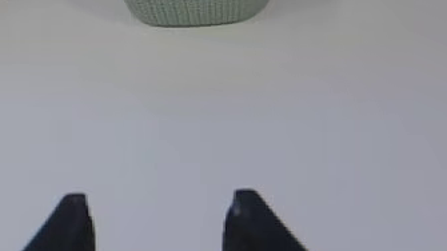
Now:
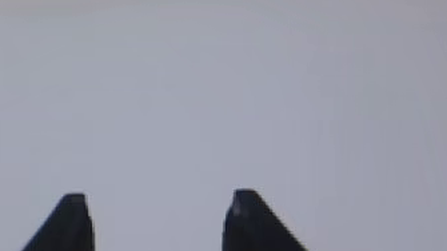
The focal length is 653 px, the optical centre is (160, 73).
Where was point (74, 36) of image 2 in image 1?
[213, 141]
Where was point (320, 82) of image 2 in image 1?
[428, 195]
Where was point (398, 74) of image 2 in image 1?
out of view
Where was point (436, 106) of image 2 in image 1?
out of view
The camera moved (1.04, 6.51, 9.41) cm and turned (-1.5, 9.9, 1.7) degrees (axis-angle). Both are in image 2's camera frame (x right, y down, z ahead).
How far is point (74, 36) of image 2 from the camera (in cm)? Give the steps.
Same point in image 1: (213, 141)
Lens distortion: small
Without the rotation = (213, 141) rotated by (1.5, -9.9, -1.7) degrees = (102, 124)
Disparity in y = 124 - 36 = 88 px
Pixels from centre = 124 - 73 = 51 px
Depth = (focal length · move down - pixels from centre · move ahead) / disparity = (653 · 6.51 - 51 · 9.41) / 88 = (4251.03 - 479.91) / 88 = 3771.12 / 88 = 42.9 cm
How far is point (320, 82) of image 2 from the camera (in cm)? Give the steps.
Same point in image 1: (428, 195)
Lens distortion: small
Without the rotation = (428, 195) rotated by (1.5, -9.9, -1.7) degrees = (306, 165)
Disparity in y = 165 - 82 = 83 px
Pixels from centre = 165 - 73 = 92 px
Depth = (focal length · move down - pixels from centre · move ahead) / disparity = (653 · 6.51 - 92 · 9.41) / 83 = (4251.03 - 865.72) / 83 = 3385.31 / 83 = 40.8 cm
